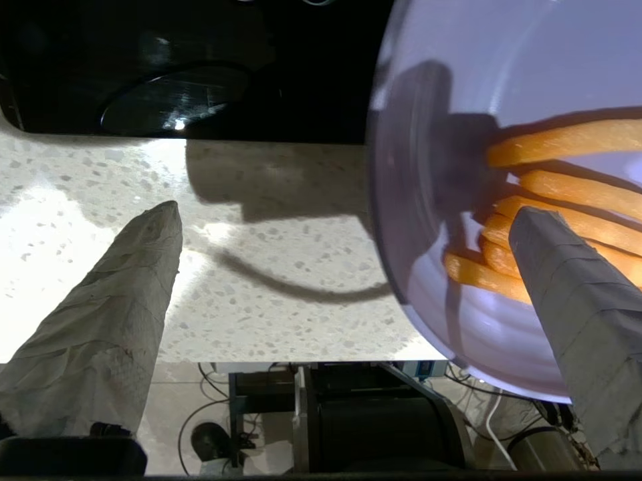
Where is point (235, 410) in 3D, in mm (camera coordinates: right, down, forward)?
(-284, 560, 1410)

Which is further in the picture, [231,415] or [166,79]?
[231,415]

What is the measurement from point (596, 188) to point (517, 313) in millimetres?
51

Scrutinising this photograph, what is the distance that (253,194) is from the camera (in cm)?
15.1

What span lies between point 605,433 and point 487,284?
0.247 ft

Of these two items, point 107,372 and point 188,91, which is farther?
point 188,91

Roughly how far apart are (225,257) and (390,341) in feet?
0.269

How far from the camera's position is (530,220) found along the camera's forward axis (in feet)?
0.384

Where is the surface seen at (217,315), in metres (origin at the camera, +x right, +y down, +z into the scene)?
(-0.043, 0.031, 0.176)

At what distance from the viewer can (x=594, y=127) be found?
0.135 metres

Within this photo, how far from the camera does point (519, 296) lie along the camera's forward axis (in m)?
0.155

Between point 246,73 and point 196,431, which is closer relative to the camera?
point 246,73

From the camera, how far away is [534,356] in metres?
0.164

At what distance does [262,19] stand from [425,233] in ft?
0.263

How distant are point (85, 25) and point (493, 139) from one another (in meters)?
0.123

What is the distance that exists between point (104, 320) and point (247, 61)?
0.083 m

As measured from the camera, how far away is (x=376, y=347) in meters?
0.193

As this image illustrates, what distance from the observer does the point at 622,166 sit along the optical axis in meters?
0.145

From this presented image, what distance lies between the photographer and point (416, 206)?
0.137 metres

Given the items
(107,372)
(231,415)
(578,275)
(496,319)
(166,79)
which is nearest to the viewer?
(107,372)

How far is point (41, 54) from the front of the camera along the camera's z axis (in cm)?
11.8

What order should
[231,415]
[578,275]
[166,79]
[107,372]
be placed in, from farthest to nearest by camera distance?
[231,415]
[166,79]
[578,275]
[107,372]

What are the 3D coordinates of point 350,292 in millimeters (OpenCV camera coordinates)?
(12, 21, 177)
